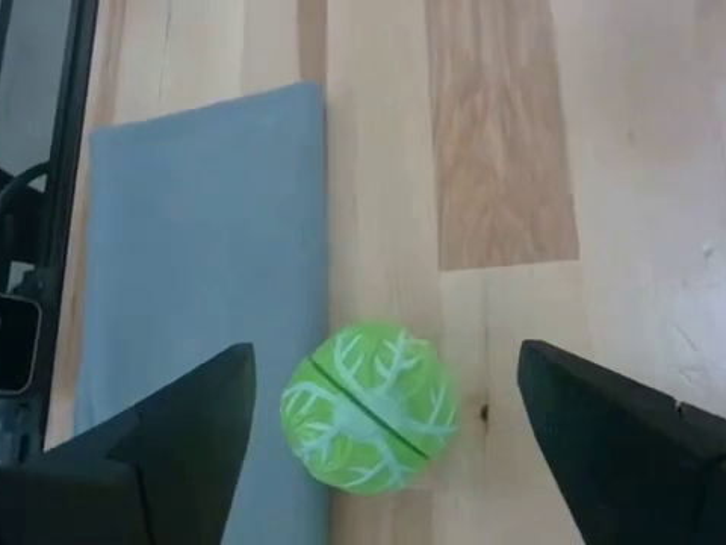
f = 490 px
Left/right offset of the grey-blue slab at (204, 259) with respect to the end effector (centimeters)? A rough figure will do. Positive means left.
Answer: +7
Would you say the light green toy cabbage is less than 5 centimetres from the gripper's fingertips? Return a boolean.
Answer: True
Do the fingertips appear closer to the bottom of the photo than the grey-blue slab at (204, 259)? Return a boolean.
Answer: True
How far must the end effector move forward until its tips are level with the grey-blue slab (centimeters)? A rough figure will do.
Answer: 9
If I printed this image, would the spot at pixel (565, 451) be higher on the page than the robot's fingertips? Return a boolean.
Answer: False
